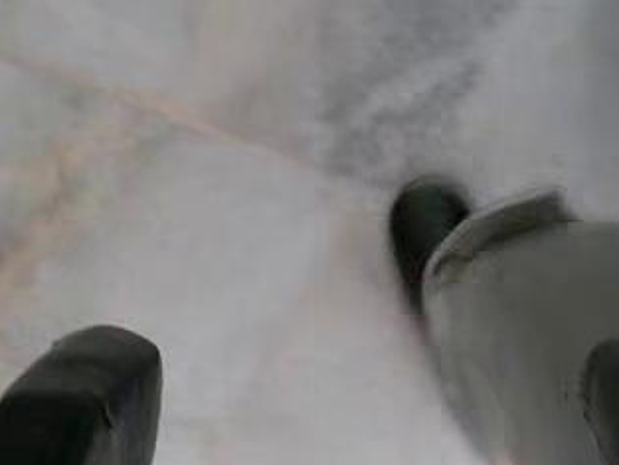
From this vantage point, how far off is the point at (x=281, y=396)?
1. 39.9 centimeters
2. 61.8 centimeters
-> 2
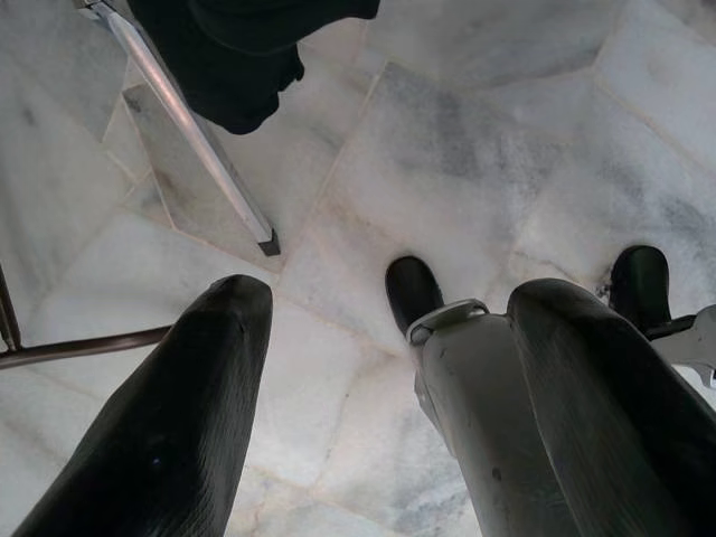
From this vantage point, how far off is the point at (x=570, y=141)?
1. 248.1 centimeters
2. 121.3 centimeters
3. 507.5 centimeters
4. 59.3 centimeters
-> 4
